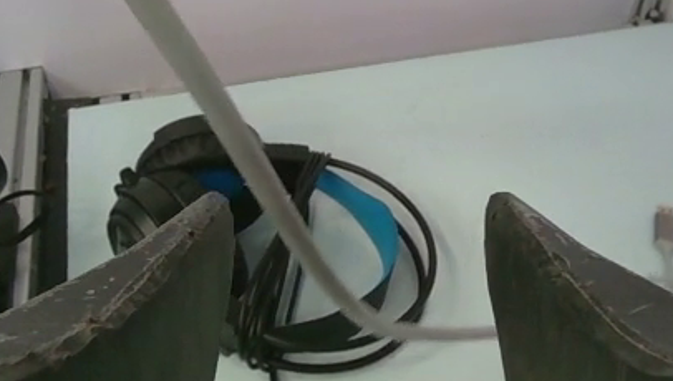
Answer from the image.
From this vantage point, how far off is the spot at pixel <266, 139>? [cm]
65.1
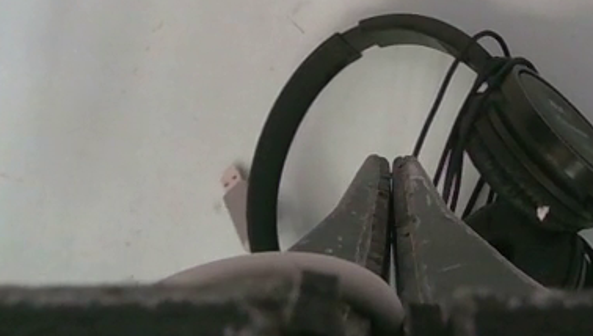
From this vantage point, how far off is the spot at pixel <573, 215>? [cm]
23.5
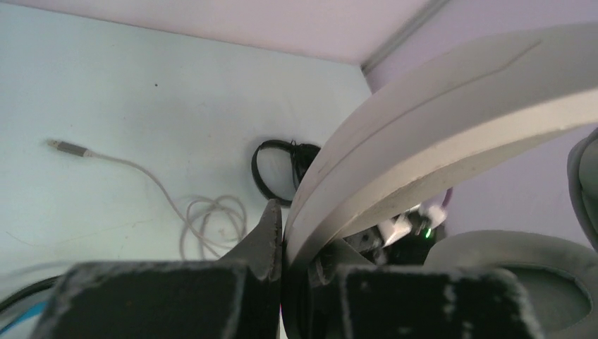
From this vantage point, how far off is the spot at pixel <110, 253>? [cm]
42.4
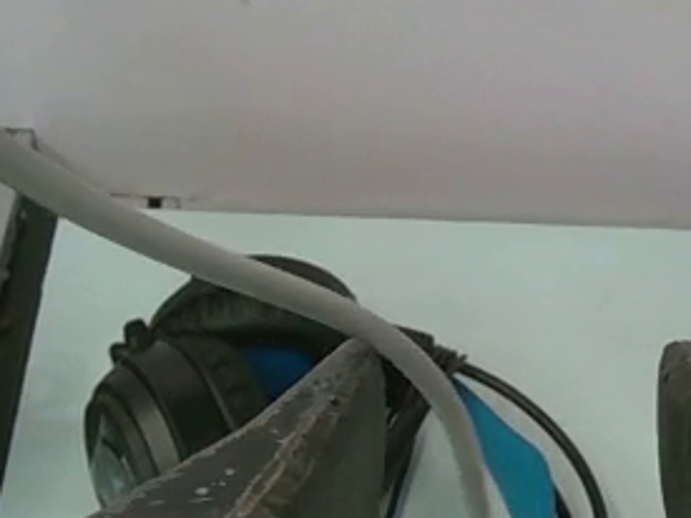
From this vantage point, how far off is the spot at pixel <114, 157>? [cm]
75.0
